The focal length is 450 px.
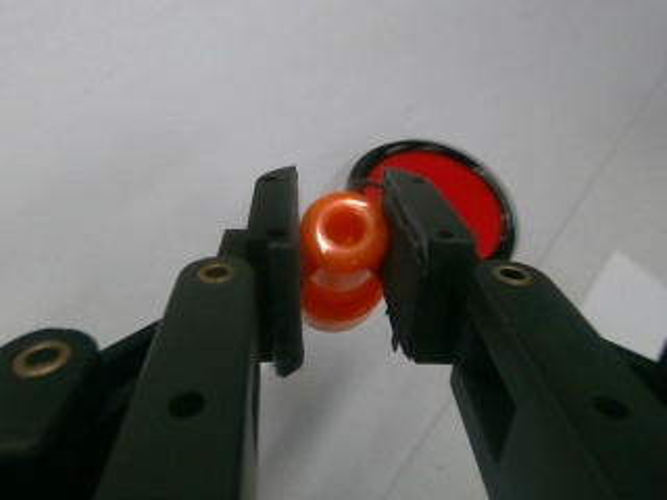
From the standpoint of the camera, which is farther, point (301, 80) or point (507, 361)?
point (301, 80)

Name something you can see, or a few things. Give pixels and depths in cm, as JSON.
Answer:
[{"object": "orange stamp", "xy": [342, 238], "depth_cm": 10.6}]

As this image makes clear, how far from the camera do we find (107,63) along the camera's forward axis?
197mm

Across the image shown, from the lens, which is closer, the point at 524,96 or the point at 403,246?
the point at 403,246

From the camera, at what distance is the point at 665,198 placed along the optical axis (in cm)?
22.2

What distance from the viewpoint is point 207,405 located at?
51mm

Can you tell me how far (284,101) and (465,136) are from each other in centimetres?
8.7

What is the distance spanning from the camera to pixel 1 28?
19.6 cm

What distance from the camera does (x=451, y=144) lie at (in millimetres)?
213

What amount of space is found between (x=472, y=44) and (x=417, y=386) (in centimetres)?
19.8

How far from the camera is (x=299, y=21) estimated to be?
23.8cm

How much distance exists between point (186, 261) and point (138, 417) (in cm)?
11.4

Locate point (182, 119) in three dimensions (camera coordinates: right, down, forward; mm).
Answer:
(-65, -56, 189)

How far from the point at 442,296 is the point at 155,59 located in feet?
0.606

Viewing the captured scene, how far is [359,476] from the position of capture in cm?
13.4

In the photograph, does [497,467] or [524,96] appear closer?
[497,467]

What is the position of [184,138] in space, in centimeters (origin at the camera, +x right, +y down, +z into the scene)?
(-6.2, -4.6, 18.5)

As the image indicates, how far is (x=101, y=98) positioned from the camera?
0.613 feet
